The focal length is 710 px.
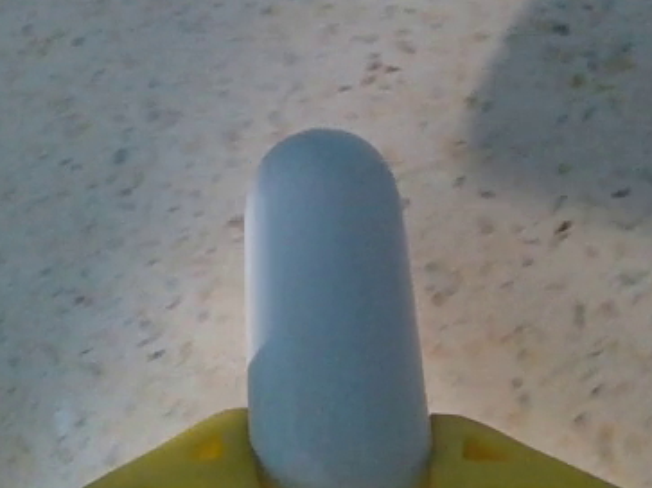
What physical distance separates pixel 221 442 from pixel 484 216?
0.207 ft

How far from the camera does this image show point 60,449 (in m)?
0.187

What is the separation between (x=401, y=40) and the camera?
0.442 ft

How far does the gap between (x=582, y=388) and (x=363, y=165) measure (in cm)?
5.4

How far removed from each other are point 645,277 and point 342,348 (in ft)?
0.183

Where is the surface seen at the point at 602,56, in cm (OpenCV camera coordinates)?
(4.6, -3.1, 11.3)

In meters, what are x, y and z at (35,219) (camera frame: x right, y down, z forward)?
(-0.082, -0.007, 0.199)

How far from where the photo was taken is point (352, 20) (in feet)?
0.463

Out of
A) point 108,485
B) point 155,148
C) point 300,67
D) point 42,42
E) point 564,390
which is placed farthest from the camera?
point 42,42

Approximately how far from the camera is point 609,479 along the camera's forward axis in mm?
111

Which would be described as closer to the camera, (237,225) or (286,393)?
(286,393)

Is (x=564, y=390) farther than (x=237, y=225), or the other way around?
(x=237, y=225)

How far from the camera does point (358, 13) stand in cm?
14.1

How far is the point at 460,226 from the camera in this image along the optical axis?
12.7 cm

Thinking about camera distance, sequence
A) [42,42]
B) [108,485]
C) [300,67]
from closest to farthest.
[108,485], [300,67], [42,42]

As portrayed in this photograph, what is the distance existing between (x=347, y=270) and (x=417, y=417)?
0.062ft

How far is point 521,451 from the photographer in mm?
81

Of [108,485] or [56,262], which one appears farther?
[56,262]

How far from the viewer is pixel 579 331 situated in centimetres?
11.4

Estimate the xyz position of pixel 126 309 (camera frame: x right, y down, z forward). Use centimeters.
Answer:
(-4.9, 1.6, 17.5)

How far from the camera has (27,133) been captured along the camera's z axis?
0.664 ft

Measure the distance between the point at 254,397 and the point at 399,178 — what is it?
0.062m

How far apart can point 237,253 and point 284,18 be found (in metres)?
0.053
